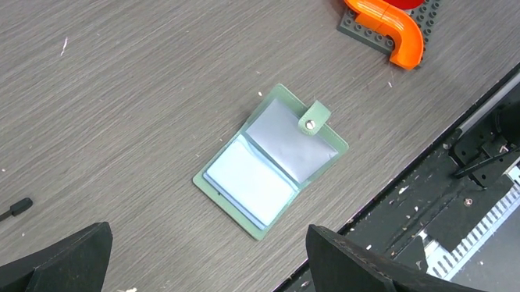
Q1. What's the camera depth reading for the card holder, in cm? Leave out the unit.
A1. 38.3

Q2. 22 cm of clearance, enough for the card holder? (Y/N)
A2. Y

